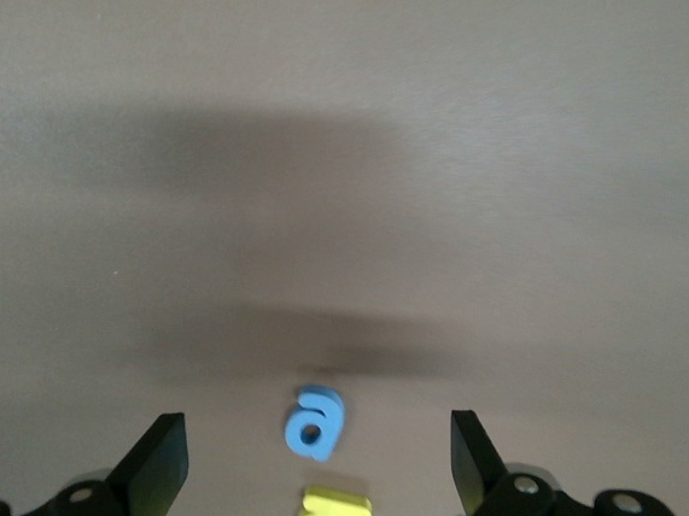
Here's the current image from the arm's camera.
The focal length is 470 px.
The yellow letter located at column 336, row 511: less than 100 mm from camera?
1. No 2. Yes
Answer:
1.
Tell me the distance between the camera and the blue letter located at column 314, row 421.
1. 214 mm 2. 325 mm 3. 493 mm
Answer:
1.
Depth of pixel column 453, row 262 from the viewer?
1. 101 mm 2. 201 mm
Answer:
2.
is the camera less than 420 mm away from pixel column 73, row 267
1. Yes 2. No
Answer:
1.
Farther one, pixel column 558, row 474 or pixel column 254, row 0?
1. pixel column 254, row 0 2. pixel column 558, row 474
Answer:
2.
What's the range from the camera to pixel column 365, row 490?
1. 429 mm 2. 804 mm 3. 1505 mm 4. 229 mm
Answer:
4.
Straight-line distance, the yellow letter located at column 336, row 511 to pixel column 365, row 490, in millimeters?
Answer:
17 mm.
how far away is pixel column 558, row 474 from the blue letter located at column 314, row 421
1. 68 mm 2. 122 mm 3. 38 mm 4. 217 mm
Answer:
2.
